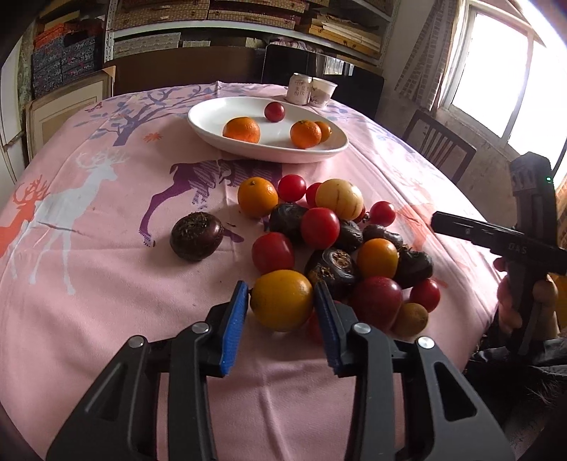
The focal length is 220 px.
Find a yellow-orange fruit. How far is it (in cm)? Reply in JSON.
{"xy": [281, 305], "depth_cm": 11.0}
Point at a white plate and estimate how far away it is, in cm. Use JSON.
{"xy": [269, 154], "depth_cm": 23.5}
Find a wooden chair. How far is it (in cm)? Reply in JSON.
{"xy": [439, 149], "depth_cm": 75.4}
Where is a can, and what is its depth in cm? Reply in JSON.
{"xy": [299, 88], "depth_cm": 50.4}
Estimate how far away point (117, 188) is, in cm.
19.1
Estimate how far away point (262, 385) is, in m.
0.102
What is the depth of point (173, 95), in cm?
45.0
